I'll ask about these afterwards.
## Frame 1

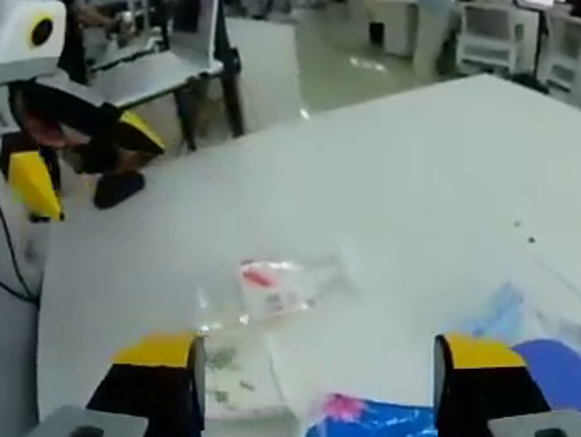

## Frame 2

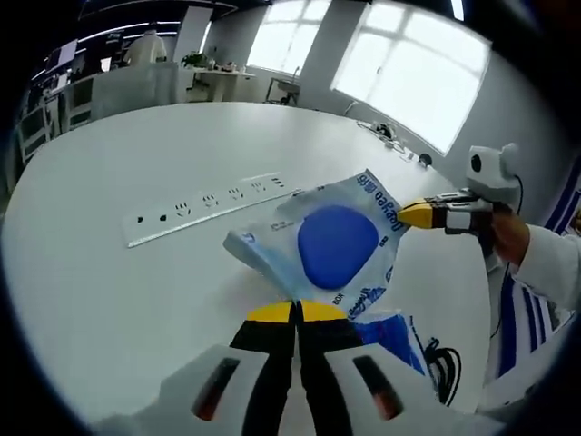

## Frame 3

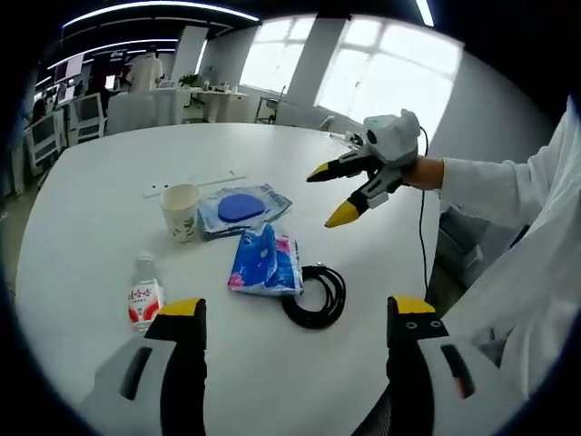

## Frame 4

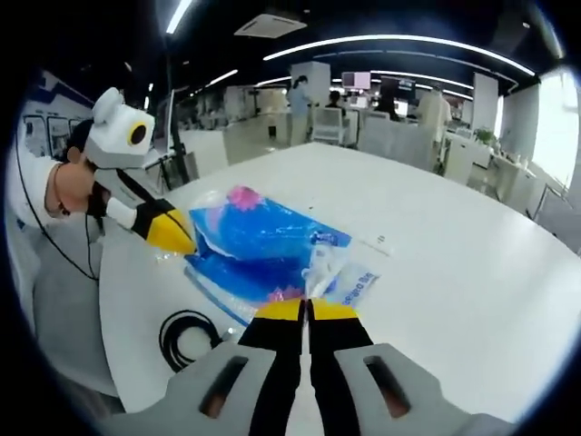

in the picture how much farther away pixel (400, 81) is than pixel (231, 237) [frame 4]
Roughly 210.7 cm.

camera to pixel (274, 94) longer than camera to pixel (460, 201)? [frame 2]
yep

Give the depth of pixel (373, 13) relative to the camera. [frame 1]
Depth: 418.9 cm.

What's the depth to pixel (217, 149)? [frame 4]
About 197.7 cm.

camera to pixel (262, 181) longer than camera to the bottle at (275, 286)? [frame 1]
yep

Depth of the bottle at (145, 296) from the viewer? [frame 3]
15.1 cm, roughly.

